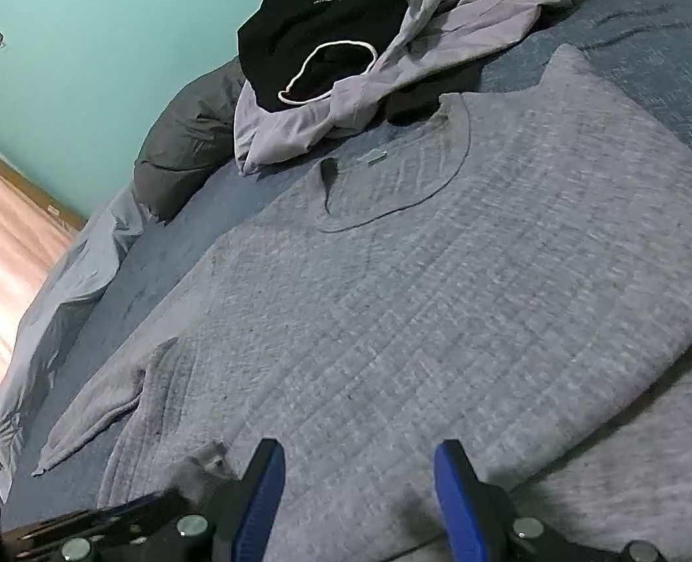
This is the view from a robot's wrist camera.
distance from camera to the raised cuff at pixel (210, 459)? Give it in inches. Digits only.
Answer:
9.6
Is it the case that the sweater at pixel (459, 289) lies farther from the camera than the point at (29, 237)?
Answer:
No.
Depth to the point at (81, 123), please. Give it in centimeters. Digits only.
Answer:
131.4
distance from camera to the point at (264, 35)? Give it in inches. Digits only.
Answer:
23.1
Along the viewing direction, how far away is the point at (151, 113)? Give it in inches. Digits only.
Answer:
49.9
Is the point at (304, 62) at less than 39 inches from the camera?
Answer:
Yes.
